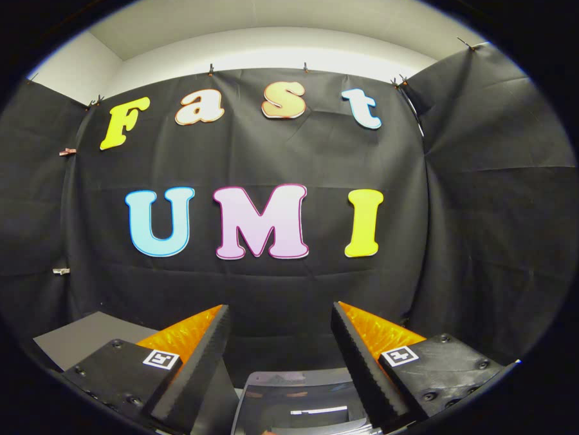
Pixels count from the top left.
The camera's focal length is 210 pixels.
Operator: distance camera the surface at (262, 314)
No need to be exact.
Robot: About 751 millimetres
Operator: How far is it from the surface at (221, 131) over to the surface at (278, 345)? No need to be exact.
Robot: About 1056 millimetres
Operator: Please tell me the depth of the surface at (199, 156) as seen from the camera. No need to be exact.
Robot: About 745 millimetres
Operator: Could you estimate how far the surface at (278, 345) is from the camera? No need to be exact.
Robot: About 747 millimetres
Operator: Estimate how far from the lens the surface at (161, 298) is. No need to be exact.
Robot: About 718 millimetres
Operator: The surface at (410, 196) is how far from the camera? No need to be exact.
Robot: About 804 millimetres
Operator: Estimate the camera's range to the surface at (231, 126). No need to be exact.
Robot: About 755 millimetres
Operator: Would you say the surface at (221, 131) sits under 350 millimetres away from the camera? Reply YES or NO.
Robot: NO
